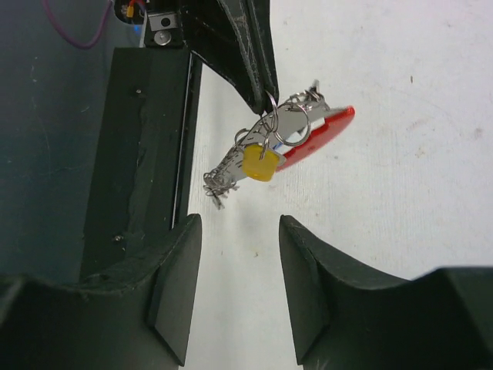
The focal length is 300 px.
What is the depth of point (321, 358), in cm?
7.8
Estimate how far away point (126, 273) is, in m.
0.078
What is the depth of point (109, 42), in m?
0.535
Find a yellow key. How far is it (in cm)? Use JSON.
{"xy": [257, 169], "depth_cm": 17.7}
